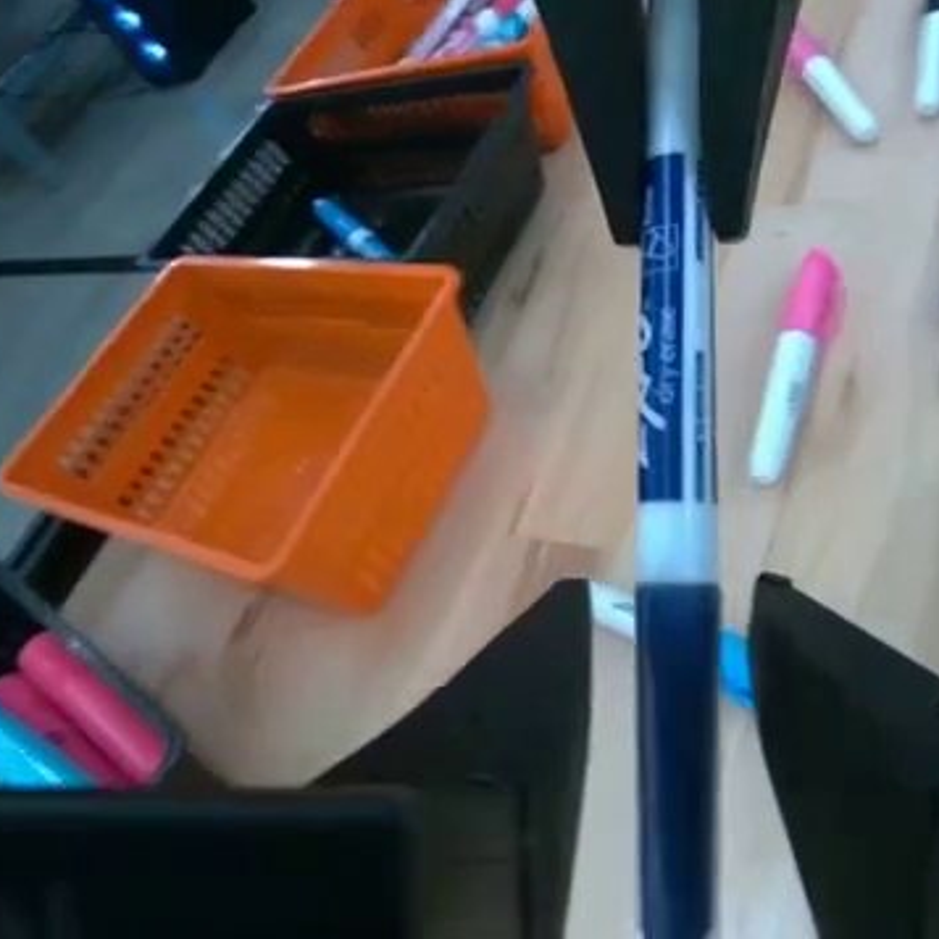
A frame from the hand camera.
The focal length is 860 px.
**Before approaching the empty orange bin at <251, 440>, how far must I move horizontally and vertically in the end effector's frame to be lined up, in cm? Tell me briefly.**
Move the gripper 15.1 centimetres left and 5.0 centimetres down.

